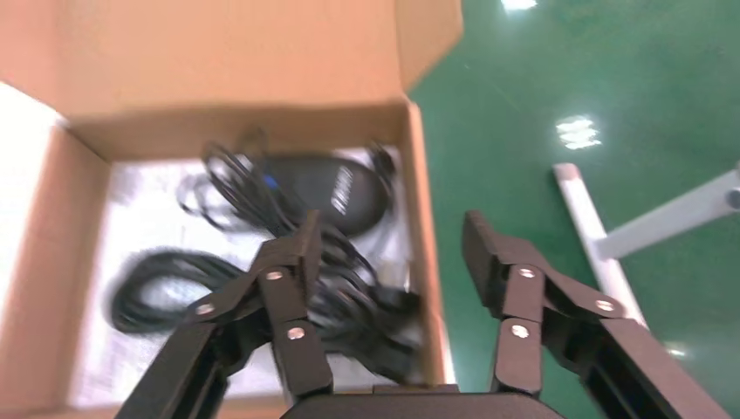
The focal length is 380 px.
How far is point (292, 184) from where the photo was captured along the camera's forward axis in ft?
0.814

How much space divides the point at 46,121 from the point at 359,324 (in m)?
0.315

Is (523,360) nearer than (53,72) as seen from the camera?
Yes

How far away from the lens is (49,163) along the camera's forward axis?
0.759ft

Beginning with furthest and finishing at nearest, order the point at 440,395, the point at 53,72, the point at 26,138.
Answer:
the point at 26,138 > the point at 53,72 > the point at 440,395

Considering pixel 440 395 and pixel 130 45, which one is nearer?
pixel 440 395

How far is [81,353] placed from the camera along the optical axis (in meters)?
0.246

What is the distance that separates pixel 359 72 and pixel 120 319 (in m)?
0.208

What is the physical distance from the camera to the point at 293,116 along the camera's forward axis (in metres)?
0.247

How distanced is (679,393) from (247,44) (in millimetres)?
258

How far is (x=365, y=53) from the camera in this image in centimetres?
24.3

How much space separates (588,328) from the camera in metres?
0.095

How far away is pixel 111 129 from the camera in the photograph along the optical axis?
9.65 inches

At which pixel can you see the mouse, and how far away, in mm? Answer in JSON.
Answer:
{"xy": [336, 197], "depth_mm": 248}

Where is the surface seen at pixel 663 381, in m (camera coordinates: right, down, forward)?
(0.057, 0.033, 0.074)

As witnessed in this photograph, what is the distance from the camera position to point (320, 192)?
0.248 metres

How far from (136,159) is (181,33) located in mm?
100

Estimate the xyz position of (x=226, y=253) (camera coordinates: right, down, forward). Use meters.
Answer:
(-0.101, 0.028, 0.263)
